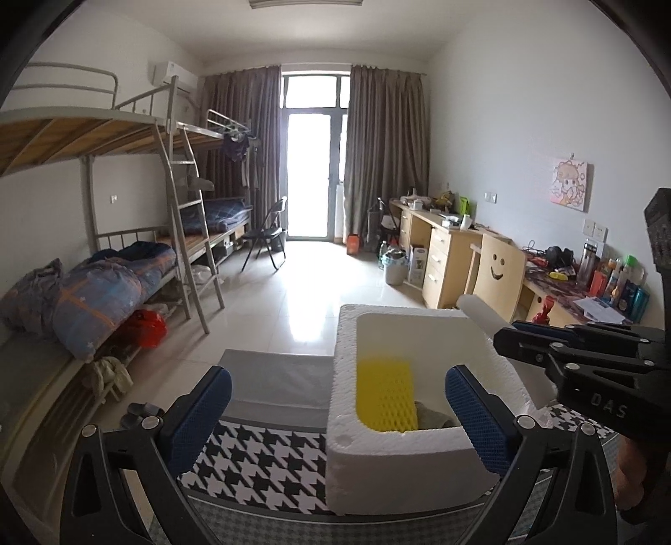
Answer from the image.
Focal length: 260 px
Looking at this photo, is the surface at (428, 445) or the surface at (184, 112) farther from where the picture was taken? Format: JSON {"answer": "surface at (184, 112)"}
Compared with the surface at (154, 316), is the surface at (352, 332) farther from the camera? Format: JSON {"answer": false}
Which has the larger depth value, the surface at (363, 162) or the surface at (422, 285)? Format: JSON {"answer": "surface at (363, 162)"}
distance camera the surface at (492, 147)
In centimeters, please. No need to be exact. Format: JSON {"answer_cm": 173}
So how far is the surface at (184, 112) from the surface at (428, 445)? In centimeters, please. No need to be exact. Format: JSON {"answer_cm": 412}
